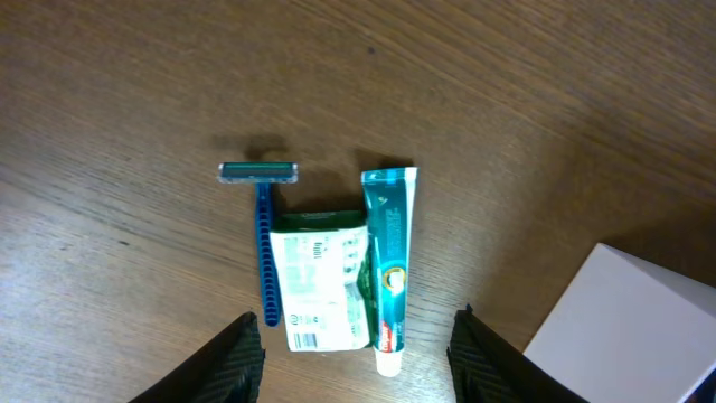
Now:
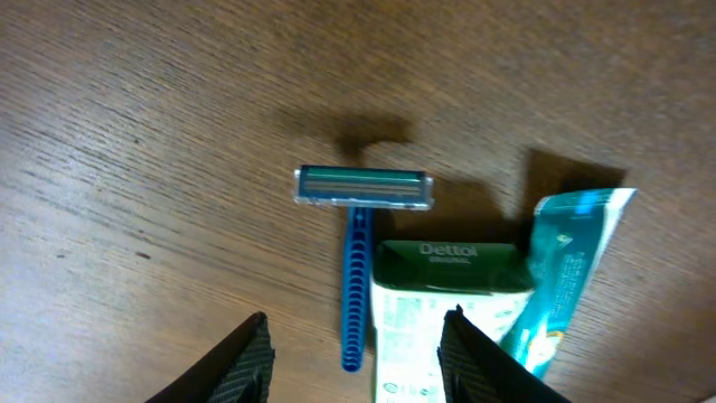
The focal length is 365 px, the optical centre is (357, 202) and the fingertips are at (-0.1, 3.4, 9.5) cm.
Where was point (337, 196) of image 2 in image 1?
[243, 176]
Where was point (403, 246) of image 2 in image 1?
[292, 215]
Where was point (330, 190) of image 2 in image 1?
[239, 173]
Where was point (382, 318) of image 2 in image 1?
[278, 258]
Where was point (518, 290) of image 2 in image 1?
[355, 227]
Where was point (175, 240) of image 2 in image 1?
[147, 228]
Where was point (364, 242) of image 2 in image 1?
[266, 213]
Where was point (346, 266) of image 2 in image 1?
[258, 233]
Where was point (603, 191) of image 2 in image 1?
[399, 169]
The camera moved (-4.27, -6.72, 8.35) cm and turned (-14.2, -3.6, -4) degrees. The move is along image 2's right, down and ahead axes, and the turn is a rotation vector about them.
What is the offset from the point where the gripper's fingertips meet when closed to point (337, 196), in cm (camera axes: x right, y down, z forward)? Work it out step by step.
Same point in image 1: (243, 176)
Lens distortion: small
Without the rotation = (243, 176) rotated by (14.2, 3.6, 4) degrees = (268, 75)
Parallax in y = 75 - 196 = -121 px
Pixels from centre = 75 - 202 = -127 px
Depth = (focal length * move down - pixels from centre * move ahead) / parallax = (365 * (-6.72) - (-127) * 8.35) / (-121) = (-2452.8 - (-1060.45)) / (-121) = -1392.35 / (-121) = 11.5 cm
Right of the camera = (x - centre x) * depth / focal length = (337 - 357) * 11.5 / 365 = -0.6 cm
Down from the camera = (y - centre y) * depth / focal length = (196 - 202) * 11.5 / 365 = -0.2 cm
From the fingertips = (right, down, depth) - fingertips = (-0.6, -0.2, 11.5) - (-0.1, 3.4, 9.5) = (-0.5, -3.6, 2.0) cm
Between the fingers? no
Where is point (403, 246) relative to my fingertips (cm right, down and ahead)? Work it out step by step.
Same point in image 1: (292, 215)
Lens distortion: small
Without the rotation = (292, 215) rotated by (14.2, 3.6, 4) degrees = (317, 120)
Parallax in y = 120 - 246 = -126 px
Pixels from centre = 120 - 202 = -82 px
Depth = (focal length * move down - pixels from centre * move ahead) / parallax = (365 * (-6.72) - (-82) * 8.35) / (-126) = (-2452.8 - (-684.7)) / (-126) = -1768.1 / (-126) = 14.0 cm
Right of the camera = (x - centre x) * depth / focal length = (403 - 357) * 14.0 / 365 = 1.8 cm
Down from the camera = (y - centre y) * depth / focal length = (246 - 202) * 14.0 / 365 = 1.7 cm
From the fingertips = (right, down, depth) - fingertips = (1.8, 1.7, 14.0) - (-0.1, 3.4, 9.5) = (1.9, -1.7, 4.5) cm
Between the fingers? no
